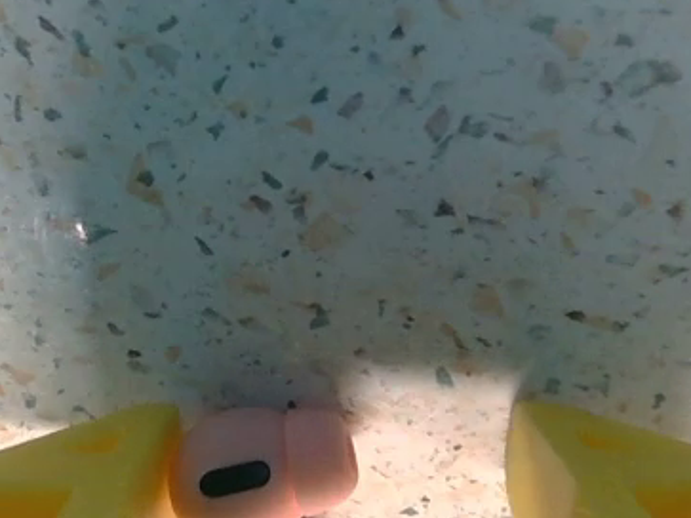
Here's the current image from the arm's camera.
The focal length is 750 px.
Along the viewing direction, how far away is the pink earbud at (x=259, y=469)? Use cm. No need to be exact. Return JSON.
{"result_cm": 9}
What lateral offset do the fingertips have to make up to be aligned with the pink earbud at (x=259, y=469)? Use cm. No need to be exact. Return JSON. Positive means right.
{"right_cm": -1}
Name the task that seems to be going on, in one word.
grasping
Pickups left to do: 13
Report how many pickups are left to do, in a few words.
13 pickups
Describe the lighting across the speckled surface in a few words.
uneven, shadowed with bright patches below
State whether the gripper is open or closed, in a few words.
it is open
